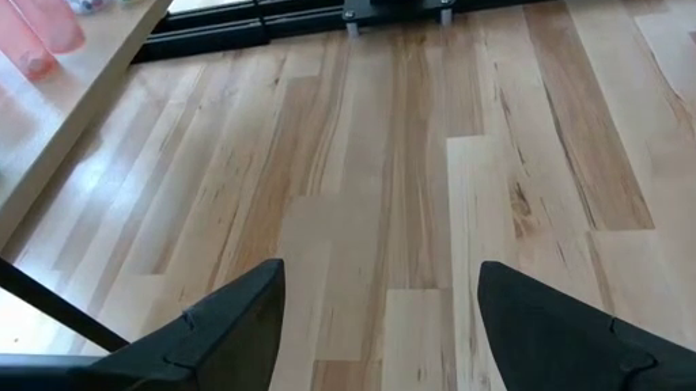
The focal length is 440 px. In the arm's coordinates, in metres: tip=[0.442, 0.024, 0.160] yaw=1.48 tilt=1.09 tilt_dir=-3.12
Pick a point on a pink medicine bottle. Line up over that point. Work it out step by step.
Pink medicine bottle: pixel (65, 34)
Spot straight below the gripper: below the image
Gap right in the image ≈ -0.211 m
Gap up in the image ≈ 0.229 m
Image right, in the arm's axes = (cos(yaw), sin(yaw)) = (cos(1.48), sin(1.48)) = (0.091, 0.996)
Image up, in the arm's axes = (-sin(yaw), cos(yaw)) = (-0.996, 0.091)
Move = gap right × image right + gap up × image up = -0.211 × (0.091, 0.996) + 0.229 × (-0.996, 0.091) = (-0.247, -0.189) m
New position = tip + move = (0.442, 0.024) + (-0.247, -0.189) = (0.195, -0.165) m
Distance to move = √((-0.247)² + (-0.189)²) = 0.311 m
Lined up to begin with (within 0.02 m)? 0.311 ≥ 0.02, so no
